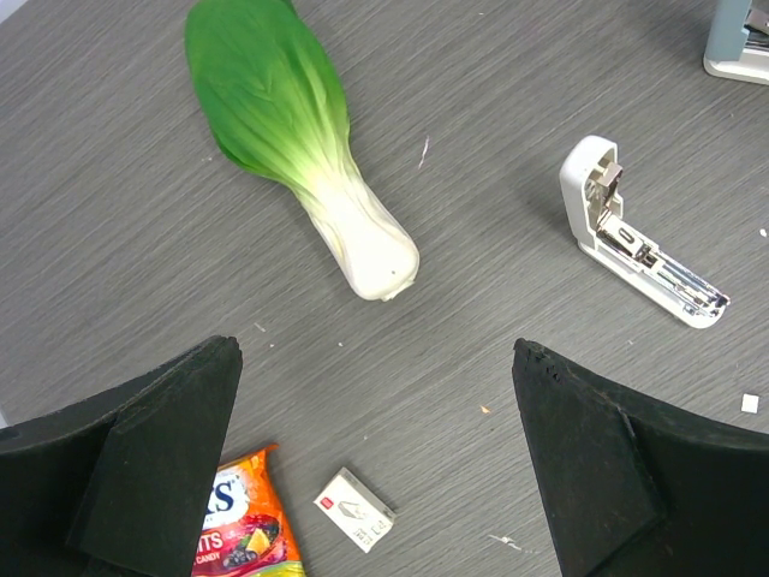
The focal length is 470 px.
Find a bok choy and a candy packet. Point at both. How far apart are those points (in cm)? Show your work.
Bok choy: at (266, 81), depth ≈ 30.9 cm
Candy packet: at (246, 540), depth ≈ 34.2 cm
Difference across the image ≈ 32.1 cm
Depth difference = 34.2 - 30.9 = 3.3 cm
Straight-line distance = √(difference across the image² + depth difference²) = √(32.1² + 3.3²) = 32.3 cm
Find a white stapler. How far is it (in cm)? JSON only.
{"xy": [591, 173], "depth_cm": 23.2}
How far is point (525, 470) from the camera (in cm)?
33.8
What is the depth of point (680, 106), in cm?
32.9
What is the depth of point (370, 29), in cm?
36.8
